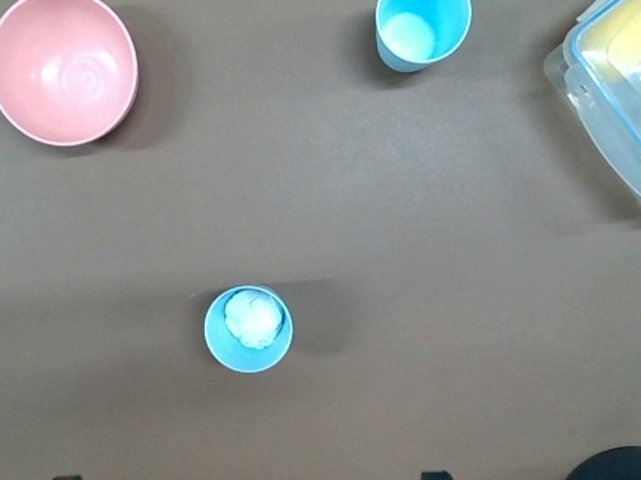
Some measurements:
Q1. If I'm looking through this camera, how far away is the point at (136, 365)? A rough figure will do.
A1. ~57 cm

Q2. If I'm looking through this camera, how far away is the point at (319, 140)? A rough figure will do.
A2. ~56 cm

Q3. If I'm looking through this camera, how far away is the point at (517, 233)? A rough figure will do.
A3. ~57 cm

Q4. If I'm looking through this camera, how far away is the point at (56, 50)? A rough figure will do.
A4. ~53 cm

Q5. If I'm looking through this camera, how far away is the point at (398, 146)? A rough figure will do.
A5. ~56 cm

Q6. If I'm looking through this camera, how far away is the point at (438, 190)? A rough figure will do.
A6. ~56 cm

